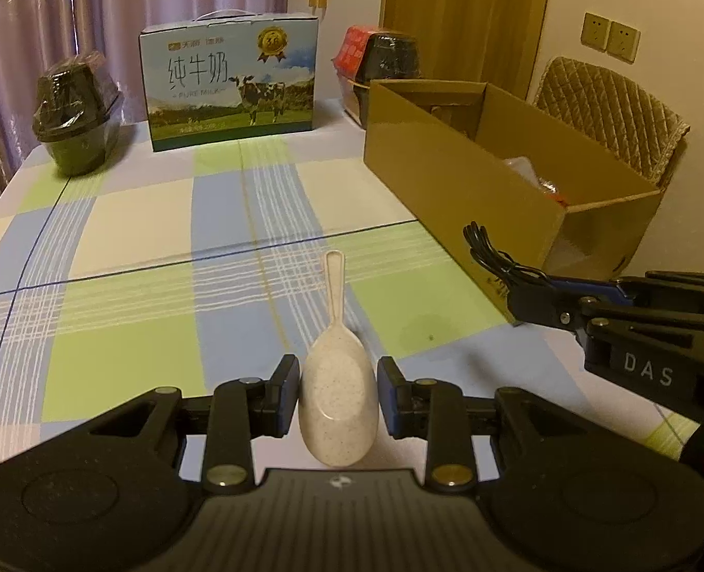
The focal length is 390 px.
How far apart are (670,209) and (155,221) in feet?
3.266

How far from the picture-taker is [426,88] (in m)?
0.494

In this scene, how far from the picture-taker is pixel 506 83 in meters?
0.900

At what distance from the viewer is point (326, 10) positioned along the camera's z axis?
35.26 inches

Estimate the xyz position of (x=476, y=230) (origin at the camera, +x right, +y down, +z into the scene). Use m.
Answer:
(0.071, -0.031, 0.211)

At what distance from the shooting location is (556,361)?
31.5 cm

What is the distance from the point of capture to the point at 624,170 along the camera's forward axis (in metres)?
0.363

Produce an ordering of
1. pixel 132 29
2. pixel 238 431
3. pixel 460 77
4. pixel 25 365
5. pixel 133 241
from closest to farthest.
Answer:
pixel 238 431 → pixel 25 365 → pixel 133 241 → pixel 460 77 → pixel 132 29

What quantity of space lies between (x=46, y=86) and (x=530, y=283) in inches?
24.23

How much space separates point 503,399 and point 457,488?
1.57 inches

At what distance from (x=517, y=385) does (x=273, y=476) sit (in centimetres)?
28.4

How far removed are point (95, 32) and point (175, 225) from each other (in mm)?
1236

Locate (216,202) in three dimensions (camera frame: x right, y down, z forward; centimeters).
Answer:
(-16.7, -10.2, 44.9)

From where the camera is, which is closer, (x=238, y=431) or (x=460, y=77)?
(x=238, y=431)

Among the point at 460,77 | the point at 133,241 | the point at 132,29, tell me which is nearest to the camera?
the point at 133,241

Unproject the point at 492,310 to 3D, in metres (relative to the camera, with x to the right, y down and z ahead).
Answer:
(0.136, 0.024, 0.358)

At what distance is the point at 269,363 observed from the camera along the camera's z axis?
29.6 cm

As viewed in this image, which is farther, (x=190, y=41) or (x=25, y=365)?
(x=190, y=41)

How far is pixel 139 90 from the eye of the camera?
3.900 feet

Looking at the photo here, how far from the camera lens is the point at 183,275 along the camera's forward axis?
1.173 feet

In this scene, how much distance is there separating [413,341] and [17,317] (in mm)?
399

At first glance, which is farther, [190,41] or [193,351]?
[190,41]

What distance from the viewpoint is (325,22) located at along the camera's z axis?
3.044 feet
